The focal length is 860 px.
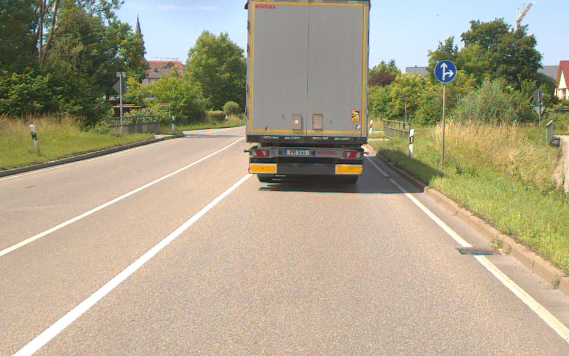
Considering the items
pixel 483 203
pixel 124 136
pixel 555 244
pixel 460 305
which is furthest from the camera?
pixel 124 136

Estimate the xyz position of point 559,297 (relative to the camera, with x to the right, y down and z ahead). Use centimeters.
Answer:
(237, 98, 730)

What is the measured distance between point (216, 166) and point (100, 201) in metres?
10.8

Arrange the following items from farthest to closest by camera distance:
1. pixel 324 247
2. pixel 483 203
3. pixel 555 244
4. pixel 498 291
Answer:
pixel 483 203, pixel 324 247, pixel 555 244, pixel 498 291

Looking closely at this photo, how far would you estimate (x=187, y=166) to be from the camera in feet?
85.3

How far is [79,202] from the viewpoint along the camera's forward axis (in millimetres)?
15337

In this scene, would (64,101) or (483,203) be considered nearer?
(483,203)

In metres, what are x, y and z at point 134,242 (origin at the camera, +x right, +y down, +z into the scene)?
(-1.80, 0.74, 10.60)

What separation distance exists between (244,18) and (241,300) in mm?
10670

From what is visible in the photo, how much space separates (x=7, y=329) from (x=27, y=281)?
1896 millimetres

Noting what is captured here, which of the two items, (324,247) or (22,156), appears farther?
(22,156)

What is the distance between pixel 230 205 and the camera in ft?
48.9

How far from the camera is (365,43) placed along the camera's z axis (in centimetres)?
1685

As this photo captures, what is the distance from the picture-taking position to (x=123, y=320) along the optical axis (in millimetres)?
6665

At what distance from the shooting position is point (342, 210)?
1438cm

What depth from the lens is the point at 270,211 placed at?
560 inches

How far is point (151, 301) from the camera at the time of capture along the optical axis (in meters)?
7.30

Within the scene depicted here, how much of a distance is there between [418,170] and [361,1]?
534 centimetres

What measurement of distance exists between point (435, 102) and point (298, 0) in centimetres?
6323

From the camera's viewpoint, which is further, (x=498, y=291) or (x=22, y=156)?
(x=22, y=156)

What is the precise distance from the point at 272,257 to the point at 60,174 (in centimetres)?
1422

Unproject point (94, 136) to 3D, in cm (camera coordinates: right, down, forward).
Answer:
(-831, -176, 3827)

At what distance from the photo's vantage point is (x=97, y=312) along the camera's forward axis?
6862mm
